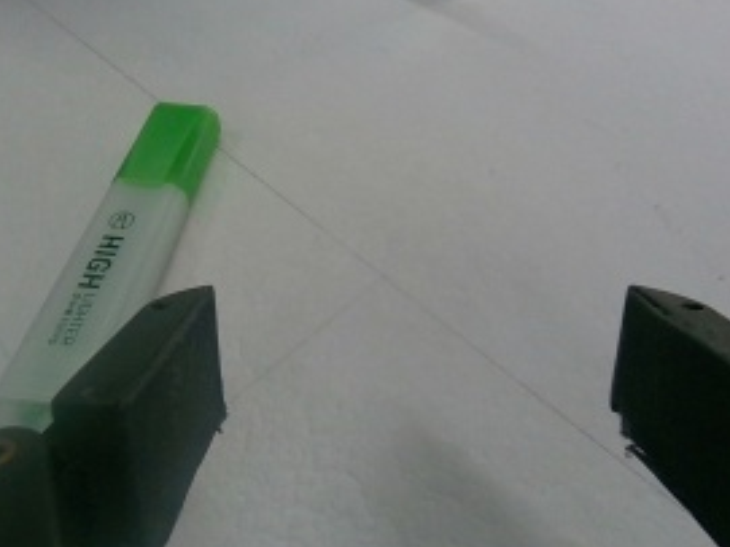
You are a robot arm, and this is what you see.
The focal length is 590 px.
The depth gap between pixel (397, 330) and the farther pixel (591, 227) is 26 mm.
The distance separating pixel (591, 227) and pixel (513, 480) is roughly 91 mm.
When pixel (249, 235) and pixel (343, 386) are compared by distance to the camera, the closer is pixel (343, 386).
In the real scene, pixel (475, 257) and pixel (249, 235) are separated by 71 mm, point to point.
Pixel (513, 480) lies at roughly 141 mm from the camera.
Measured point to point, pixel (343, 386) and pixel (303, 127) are 107 mm apart.
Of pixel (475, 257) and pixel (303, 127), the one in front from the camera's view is pixel (475, 257).
